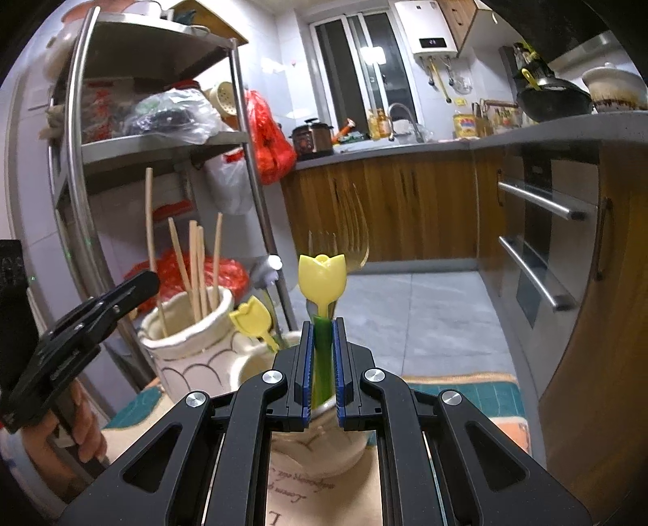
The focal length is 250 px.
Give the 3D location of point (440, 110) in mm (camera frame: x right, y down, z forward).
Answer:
(875, -1184, 1453)

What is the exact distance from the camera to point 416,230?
1.399m

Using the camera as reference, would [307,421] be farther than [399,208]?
No

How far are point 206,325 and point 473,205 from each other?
57.78 inches

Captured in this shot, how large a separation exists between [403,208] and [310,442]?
55.66 inches

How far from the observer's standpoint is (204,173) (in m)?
0.937

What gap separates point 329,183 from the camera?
1.462 m

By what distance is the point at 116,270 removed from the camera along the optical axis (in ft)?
1.963

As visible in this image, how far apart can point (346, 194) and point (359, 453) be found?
1436mm

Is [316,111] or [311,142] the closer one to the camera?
[311,142]

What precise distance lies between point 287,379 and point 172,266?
585 millimetres

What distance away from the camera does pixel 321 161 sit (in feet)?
4.617

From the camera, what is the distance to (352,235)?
155.2 cm

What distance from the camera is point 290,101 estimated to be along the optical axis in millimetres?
1688

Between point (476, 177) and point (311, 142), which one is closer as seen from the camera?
point (476, 177)

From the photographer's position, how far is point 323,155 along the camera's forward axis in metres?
1.546

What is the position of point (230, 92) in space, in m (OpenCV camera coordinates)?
(-0.499, -0.933, 1.019)

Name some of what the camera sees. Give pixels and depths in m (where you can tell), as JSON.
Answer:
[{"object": "chopstick holder", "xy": [190, 356], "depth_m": 0.136}, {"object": "printed mat", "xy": [496, 400], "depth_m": 0.162}, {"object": "gold fork", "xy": [357, 239]}, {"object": "tulip-topped utensil", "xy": [321, 278], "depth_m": 0.128}]
